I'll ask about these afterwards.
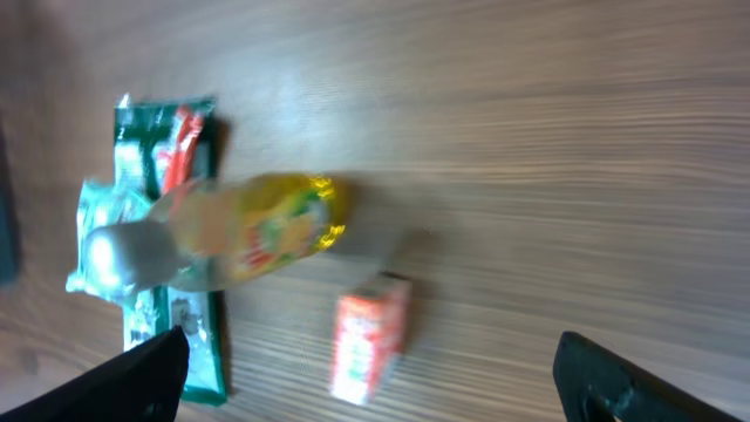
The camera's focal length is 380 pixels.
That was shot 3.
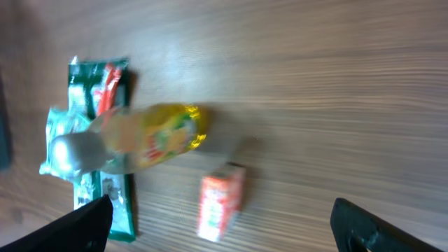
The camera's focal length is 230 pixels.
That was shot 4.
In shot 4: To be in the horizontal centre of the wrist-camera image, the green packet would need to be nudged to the right.
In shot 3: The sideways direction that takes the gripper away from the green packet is right.
